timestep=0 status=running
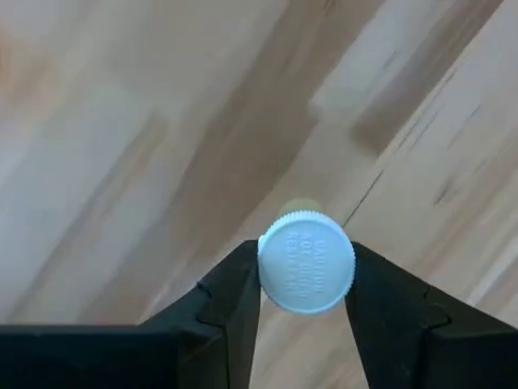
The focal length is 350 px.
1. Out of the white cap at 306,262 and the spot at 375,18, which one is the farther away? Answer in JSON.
{"result": "spot at 375,18"}
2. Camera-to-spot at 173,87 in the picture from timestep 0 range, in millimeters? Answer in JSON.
{"result_mm": 171}
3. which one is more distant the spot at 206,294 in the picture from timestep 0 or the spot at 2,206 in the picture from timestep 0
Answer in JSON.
{"result": "spot at 2,206 in the picture from timestep 0"}
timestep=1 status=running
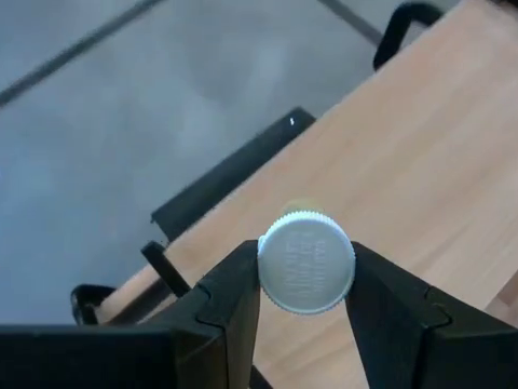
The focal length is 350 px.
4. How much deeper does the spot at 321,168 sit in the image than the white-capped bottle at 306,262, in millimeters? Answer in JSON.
{"result_mm": 202}
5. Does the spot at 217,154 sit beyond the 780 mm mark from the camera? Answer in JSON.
{"result": true}
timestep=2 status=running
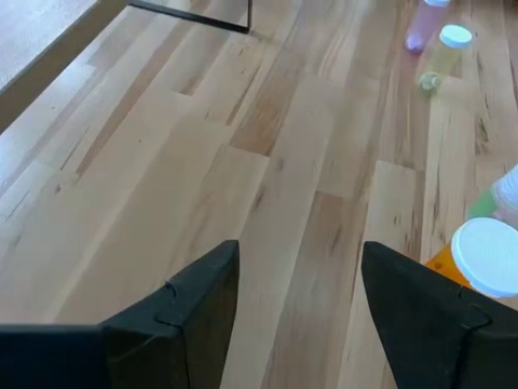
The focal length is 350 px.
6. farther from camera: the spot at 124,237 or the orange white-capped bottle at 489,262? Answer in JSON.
{"result": "spot at 124,237"}
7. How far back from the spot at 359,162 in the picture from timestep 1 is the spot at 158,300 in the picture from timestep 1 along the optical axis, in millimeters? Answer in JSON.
{"result_mm": 88}
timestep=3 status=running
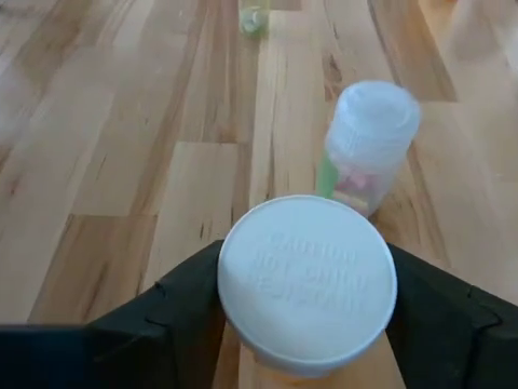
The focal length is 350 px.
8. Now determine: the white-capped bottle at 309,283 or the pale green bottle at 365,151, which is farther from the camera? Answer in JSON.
{"result": "pale green bottle"}
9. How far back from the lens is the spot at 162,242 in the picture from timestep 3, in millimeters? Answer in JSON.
{"result_mm": 165}
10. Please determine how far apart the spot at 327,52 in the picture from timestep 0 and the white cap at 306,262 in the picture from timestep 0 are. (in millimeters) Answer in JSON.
{"result_mm": 117}
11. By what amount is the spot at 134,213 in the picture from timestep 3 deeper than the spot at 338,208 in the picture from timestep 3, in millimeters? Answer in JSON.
{"result_mm": 78}
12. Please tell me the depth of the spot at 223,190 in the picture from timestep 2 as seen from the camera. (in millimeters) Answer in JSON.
{"result_mm": 275}
